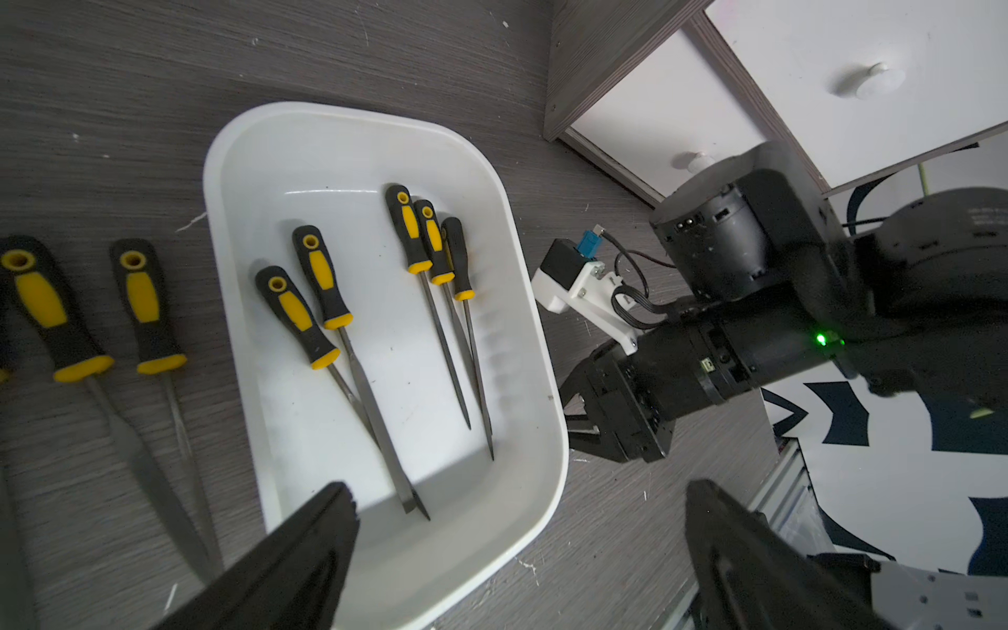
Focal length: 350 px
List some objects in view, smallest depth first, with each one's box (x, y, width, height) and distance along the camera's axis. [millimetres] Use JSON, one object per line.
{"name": "yellow-black handled file", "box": [109, 239, 78, 136], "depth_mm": 166}
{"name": "white plastic tray", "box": [204, 102, 364, 528], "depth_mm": 198}
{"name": "yellow-black handled file", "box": [255, 266, 85, 104], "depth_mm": 199}
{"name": "yellow-black handled file", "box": [292, 225, 61, 105], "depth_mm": 209}
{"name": "yellow-black handled file", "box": [385, 184, 47, 91], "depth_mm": 245}
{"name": "yellow-black handled file", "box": [414, 200, 41, 86], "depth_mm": 259}
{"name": "yellow-black handled file", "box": [442, 217, 33, 85], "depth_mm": 267}
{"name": "white drawer cabinet", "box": [544, 0, 464, 203], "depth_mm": 303}

